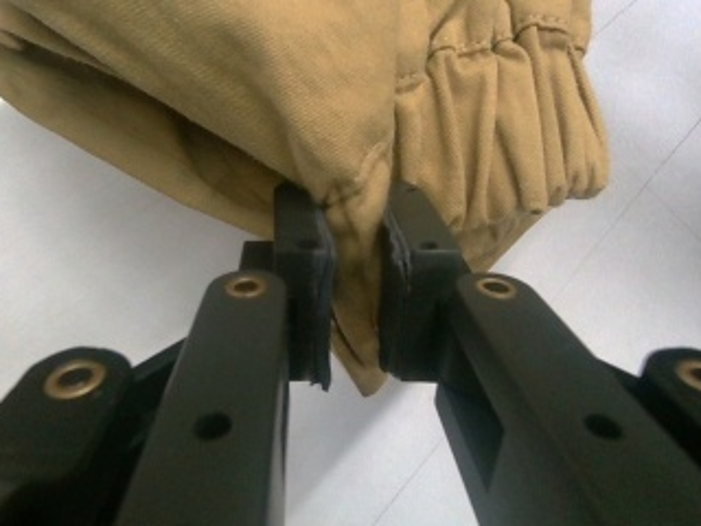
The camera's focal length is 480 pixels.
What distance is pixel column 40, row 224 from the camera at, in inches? 7.7 in
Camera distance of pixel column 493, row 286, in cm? 8.0 cm
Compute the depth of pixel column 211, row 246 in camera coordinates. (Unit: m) 0.216 m
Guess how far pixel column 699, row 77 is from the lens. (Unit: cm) 36.2 cm
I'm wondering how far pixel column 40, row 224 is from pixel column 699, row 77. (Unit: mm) 437 mm
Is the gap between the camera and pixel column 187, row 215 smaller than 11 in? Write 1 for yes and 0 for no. 1
